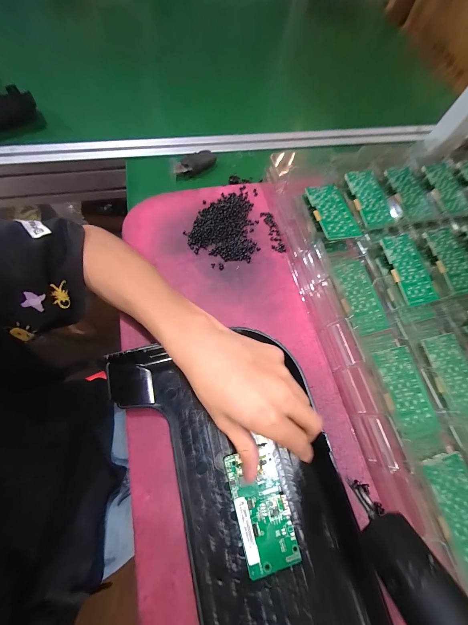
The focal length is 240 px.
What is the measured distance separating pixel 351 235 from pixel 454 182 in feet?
0.750

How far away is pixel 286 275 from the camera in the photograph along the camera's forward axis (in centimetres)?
32.5

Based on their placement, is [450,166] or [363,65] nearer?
[450,166]

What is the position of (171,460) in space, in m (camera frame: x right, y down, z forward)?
(-0.062, 0.147, 0.237)

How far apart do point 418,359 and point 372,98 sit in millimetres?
1196

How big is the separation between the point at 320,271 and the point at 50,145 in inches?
18.62

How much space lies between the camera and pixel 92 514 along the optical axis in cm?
32.4

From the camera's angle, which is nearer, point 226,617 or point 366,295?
point 226,617

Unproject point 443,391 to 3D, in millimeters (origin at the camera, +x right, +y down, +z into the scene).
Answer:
(240, 90, 272)

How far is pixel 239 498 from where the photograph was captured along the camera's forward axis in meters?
0.225

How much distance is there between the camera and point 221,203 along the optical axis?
0.349 m

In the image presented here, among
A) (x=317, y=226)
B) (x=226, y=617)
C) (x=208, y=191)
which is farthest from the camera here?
(x=208, y=191)

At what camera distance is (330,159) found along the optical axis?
13.71 inches

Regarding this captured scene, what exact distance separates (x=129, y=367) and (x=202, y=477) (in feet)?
0.436

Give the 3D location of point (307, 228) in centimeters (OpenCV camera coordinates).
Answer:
(10.3, -11.7, 33.4)

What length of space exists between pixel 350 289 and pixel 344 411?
0.480ft

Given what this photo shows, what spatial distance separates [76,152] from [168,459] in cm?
47.4

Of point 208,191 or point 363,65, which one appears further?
point 363,65

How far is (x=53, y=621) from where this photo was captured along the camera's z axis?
318 mm

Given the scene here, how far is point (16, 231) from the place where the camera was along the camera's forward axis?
0.237 metres

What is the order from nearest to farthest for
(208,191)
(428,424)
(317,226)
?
(428,424) < (317,226) < (208,191)

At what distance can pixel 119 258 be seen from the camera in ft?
0.851

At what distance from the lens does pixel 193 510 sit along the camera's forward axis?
22.4cm
